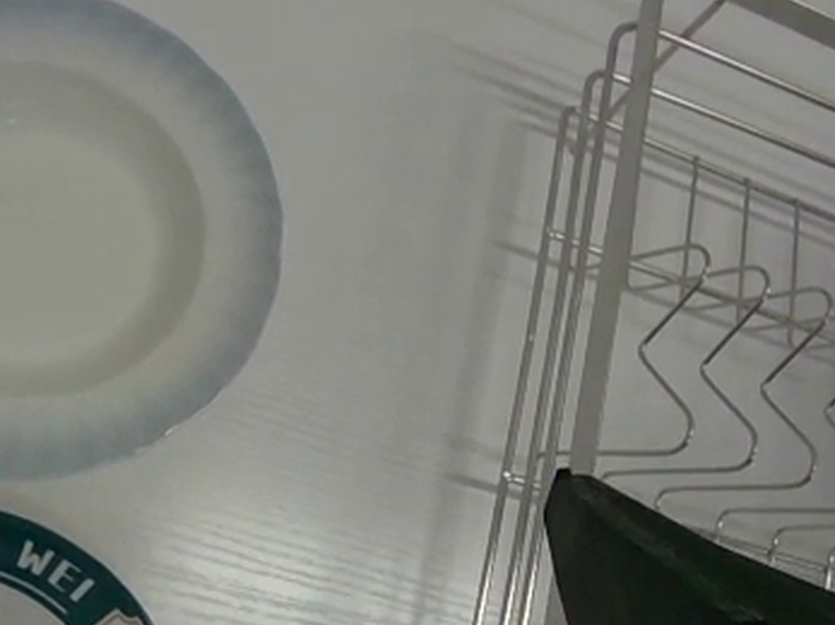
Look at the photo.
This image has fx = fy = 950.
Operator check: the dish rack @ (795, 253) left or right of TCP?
right
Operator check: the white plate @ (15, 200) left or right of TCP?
left
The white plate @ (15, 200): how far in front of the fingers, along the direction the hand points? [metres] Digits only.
0.196
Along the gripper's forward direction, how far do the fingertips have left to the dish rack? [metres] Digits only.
0.263
